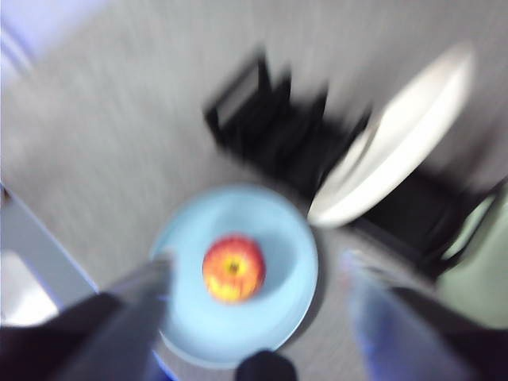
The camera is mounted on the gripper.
Query: Is the blue plate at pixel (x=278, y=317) found on the right side of the jaws from the camera's view?
Result: Yes.
Query: how far is the apple off the gripper centerline, left or right?
Result: Left by 2.7 cm.
Query: My hand camera: how far up or down to the blue plate from my aim?
Result: Down by 19.7 cm.
